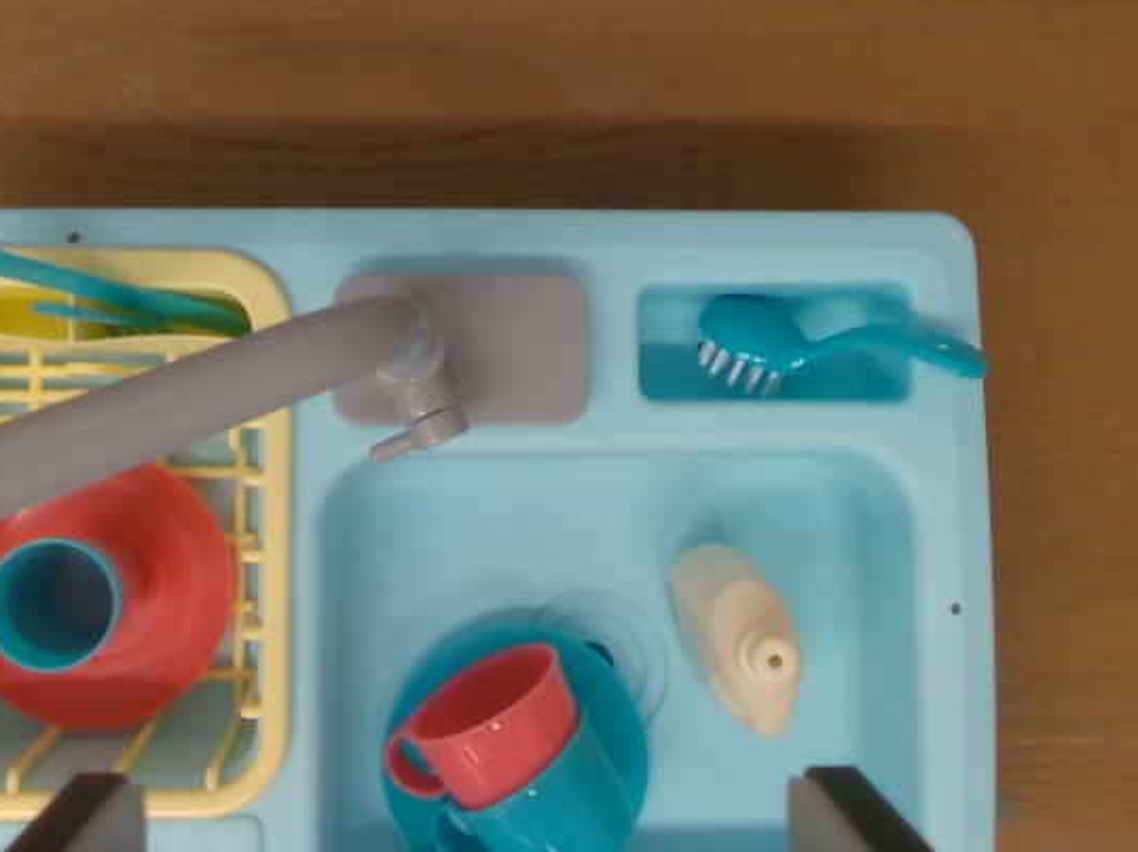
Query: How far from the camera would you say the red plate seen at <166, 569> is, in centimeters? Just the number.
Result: 46.6
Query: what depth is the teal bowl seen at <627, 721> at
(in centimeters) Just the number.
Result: 46.9
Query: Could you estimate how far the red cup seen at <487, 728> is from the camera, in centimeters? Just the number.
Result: 42.5
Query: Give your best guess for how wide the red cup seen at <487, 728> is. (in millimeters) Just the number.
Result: 56
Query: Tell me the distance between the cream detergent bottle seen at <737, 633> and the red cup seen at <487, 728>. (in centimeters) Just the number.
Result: 8.8
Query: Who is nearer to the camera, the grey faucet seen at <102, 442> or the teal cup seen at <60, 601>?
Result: grey faucet
